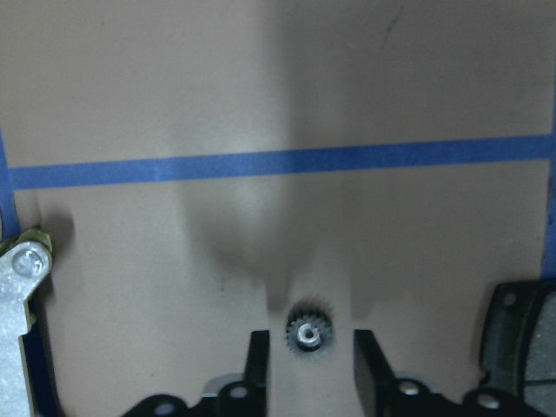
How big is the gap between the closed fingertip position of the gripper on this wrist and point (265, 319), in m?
0.034

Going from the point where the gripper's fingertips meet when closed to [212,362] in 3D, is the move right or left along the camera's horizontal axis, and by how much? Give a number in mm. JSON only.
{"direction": "left", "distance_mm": 45}

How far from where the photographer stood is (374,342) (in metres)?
0.144

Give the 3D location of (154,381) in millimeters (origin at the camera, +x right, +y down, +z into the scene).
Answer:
(-61, 83, 194)

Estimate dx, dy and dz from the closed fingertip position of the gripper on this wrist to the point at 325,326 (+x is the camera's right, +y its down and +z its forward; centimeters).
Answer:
(0.8, -0.4, 2.6)

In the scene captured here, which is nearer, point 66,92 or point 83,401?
point 66,92

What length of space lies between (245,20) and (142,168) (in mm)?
74

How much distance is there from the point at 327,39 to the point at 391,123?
43 millimetres

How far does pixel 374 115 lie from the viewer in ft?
0.549

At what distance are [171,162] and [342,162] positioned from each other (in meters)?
0.073

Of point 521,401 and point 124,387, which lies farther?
point 124,387

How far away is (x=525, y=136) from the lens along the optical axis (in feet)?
0.550

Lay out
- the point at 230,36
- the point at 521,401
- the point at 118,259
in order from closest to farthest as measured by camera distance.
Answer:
the point at 521,401, the point at 230,36, the point at 118,259

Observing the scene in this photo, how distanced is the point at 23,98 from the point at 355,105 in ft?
0.456

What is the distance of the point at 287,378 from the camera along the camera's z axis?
0.635 ft

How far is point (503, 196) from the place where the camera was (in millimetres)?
173

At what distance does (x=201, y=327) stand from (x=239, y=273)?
32 mm

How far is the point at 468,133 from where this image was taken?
168mm

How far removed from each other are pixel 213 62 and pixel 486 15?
110mm

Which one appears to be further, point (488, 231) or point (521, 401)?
point (488, 231)

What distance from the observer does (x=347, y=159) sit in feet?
0.560

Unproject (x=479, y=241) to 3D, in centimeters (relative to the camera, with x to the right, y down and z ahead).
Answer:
(8.8, 1.4, 17.7)

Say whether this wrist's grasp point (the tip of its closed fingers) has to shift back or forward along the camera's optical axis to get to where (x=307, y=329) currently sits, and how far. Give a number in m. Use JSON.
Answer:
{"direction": "forward", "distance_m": 0.025}

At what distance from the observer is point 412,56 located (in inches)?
6.38

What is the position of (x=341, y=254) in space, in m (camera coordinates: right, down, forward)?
(0.027, 0.020, 0.180)

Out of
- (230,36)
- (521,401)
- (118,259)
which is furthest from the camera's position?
(118,259)

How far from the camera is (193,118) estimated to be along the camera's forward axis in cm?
16.8
